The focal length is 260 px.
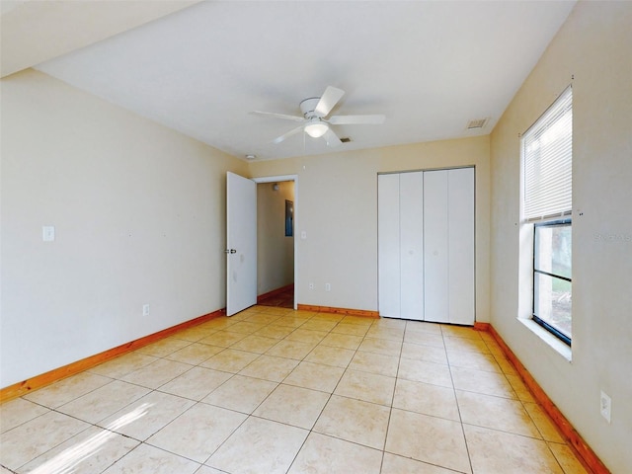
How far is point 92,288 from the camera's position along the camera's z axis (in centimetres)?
236

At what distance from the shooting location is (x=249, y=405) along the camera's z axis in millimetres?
1832

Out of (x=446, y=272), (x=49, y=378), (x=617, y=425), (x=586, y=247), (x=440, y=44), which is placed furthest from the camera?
(x=446, y=272)

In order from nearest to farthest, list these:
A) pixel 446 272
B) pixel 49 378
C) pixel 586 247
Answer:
pixel 586 247, pixel 49 378, pixel 446 272

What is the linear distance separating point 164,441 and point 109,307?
1552 millimetres

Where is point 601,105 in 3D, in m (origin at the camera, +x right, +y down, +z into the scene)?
(1.38, -0.63, 1.27)

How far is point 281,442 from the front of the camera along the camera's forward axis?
1499mm

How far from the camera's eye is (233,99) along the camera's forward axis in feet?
7.93

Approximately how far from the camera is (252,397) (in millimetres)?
1920

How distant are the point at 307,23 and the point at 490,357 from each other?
3.12 metres

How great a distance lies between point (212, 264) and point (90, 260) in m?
1.55

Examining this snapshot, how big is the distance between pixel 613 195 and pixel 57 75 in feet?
12.0

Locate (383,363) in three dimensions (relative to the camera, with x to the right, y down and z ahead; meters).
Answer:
(0.62, 1.17, 2.43)

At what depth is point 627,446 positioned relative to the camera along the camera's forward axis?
3.60 ft

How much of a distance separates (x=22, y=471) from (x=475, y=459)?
2.31 m

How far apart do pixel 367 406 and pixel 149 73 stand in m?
2.94

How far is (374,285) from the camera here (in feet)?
12.4

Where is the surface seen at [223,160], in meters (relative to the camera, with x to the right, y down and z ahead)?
(-1.39, -1.15, 3.96)

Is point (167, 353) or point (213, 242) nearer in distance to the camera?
point (167, 353)

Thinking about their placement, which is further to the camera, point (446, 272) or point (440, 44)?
point (446, 272)

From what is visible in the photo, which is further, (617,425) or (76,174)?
(76,174)

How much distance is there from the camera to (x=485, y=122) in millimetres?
2912

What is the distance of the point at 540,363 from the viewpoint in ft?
6.17
